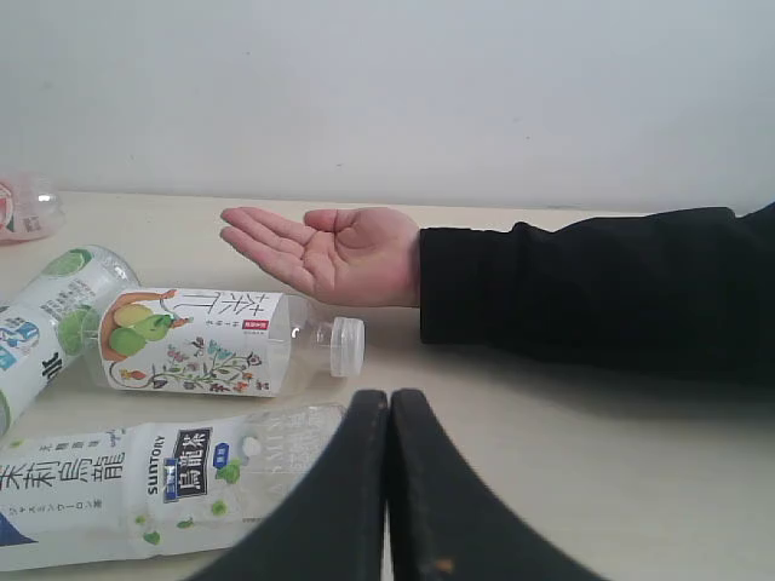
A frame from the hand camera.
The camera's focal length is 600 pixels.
* **the blue-label bottle at column 147, row 485 horizontal side vs hand:** left
* **Hand cam up/down from the gripper's centerline for the blue-label bottle at column 147, row 485:** down
* **fingers to the blue-label bottle at column 147, row 485 forward along the approach axis (m):** 0.12
